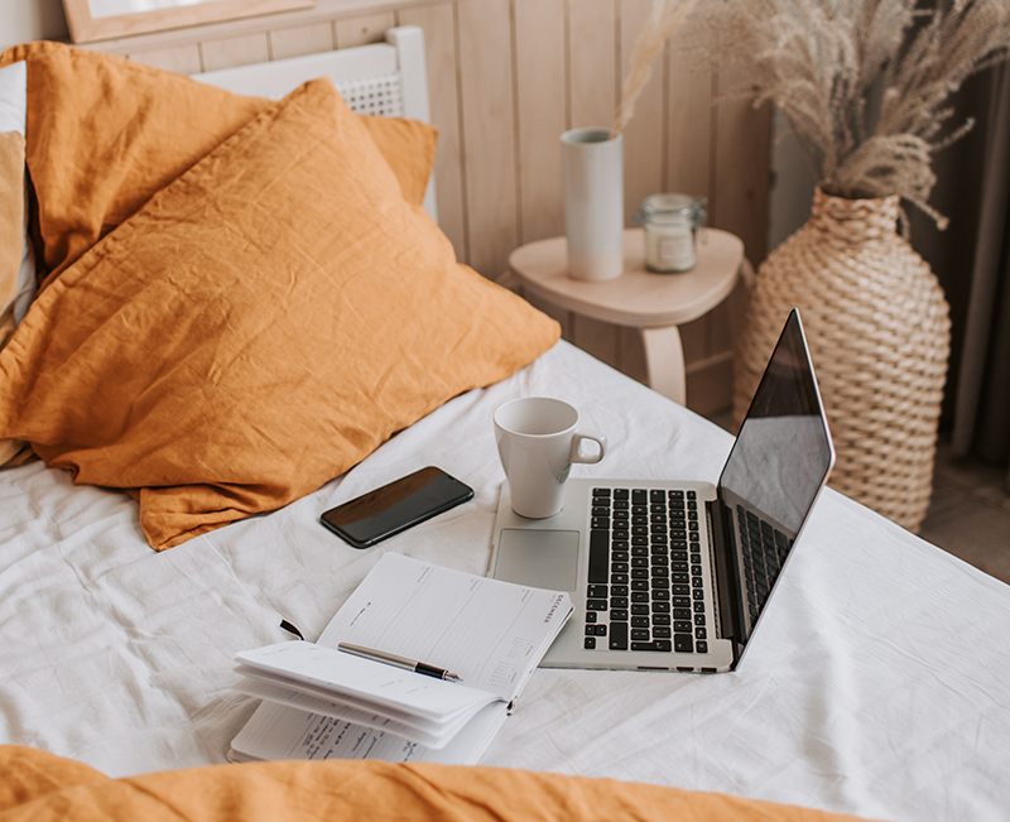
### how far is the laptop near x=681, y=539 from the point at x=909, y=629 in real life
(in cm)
Estimated: 23.9 centimeters.

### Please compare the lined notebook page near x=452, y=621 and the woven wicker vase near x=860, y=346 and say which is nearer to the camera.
The lined notebook page is the nearer one.

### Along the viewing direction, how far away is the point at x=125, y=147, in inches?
65.9 inches from the camera.

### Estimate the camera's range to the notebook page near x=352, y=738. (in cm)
118.6 centimeters.

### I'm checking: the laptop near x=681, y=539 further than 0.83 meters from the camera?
Yes

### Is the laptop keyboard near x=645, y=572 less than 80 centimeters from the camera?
No

